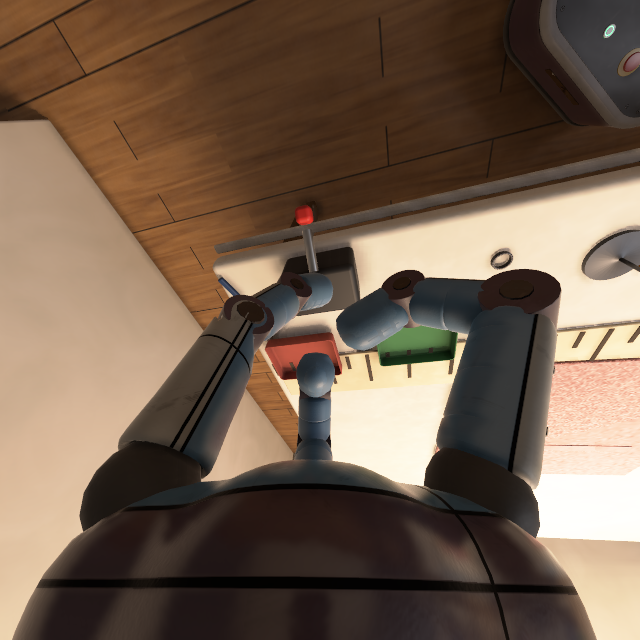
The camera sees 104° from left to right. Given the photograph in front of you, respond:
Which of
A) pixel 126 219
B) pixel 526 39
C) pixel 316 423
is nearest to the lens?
pixel 316 423

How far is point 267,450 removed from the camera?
7.466ft

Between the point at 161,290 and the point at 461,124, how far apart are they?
1.553 meters

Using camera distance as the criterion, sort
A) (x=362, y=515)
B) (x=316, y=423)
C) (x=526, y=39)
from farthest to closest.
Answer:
1. (x=526, y=39)
2. (x=316, y=423)
3. (x=362, y=515)

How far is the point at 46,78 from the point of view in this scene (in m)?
0.888

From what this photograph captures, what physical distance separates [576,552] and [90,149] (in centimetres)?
379.6

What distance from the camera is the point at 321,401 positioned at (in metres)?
0.128

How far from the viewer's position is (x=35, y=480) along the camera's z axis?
0.791 m

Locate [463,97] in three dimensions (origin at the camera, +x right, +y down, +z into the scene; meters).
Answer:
(0.483, -0.749, 0.836)

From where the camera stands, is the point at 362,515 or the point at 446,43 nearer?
the point at 362,515

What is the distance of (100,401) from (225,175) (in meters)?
1.057

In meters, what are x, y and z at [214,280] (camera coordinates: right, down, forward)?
(-0.593, -0.222, 1.396)

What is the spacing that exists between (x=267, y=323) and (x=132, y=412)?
4.562ft

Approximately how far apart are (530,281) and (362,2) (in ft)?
3.702

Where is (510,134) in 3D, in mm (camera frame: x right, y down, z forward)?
(682, -664, 889)

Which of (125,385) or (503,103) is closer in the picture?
(503,103)

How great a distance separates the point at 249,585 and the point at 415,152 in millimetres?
1193

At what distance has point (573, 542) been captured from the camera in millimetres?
1859

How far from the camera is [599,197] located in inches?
14.76

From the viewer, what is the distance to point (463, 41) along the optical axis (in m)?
0.757

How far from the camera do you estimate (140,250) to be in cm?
127.4

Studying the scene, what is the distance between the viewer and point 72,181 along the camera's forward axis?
1012 millimetres
